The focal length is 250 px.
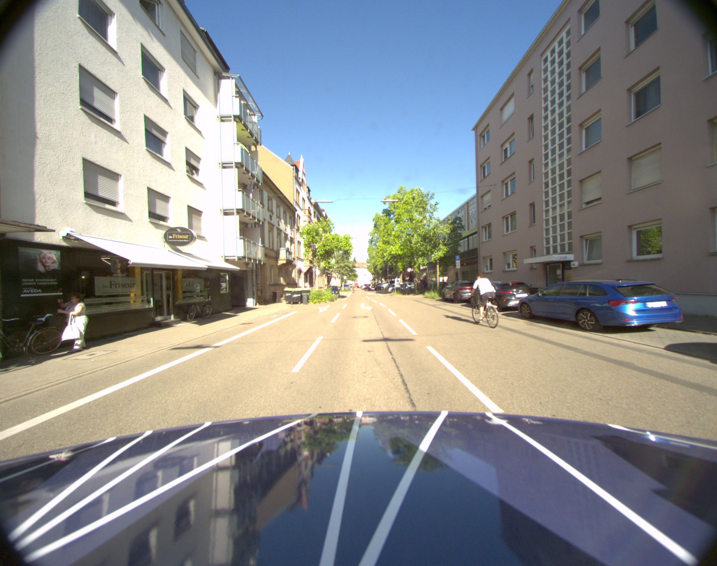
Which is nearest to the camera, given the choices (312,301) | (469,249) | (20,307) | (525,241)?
(20,307)

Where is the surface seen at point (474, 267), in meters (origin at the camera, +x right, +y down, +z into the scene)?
(14.76, -2.35, 32.40)

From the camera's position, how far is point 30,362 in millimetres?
6063

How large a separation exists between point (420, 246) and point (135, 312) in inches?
845

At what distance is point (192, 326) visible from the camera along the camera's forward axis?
11.1 m

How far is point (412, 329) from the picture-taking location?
29.7 ft

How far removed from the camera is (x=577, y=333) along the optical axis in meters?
7.88

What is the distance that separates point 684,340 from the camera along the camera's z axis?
642cm

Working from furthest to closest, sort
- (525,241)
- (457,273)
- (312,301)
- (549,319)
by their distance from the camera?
1. (457,273)
2. (312,301)
3. (525,241)
4. (549,319)

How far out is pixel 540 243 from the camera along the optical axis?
15221 mm

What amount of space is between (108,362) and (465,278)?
3361 centimetres

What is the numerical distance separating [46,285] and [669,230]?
759 inches

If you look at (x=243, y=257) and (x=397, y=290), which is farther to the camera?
(x=397, y=290)

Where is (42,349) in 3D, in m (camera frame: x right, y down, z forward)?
(-7.80, 1.55, 6.18)

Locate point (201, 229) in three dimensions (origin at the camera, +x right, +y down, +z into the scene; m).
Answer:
(-8.28, -2.96, 13.17)

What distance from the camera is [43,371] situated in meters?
5.49

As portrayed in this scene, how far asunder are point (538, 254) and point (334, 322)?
43.7 feet

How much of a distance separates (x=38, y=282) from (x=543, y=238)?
21162 millimetres

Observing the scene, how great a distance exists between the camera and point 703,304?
317 inches

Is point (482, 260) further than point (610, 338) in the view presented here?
Yes

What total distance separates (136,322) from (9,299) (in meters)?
3.44

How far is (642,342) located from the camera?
254 inches
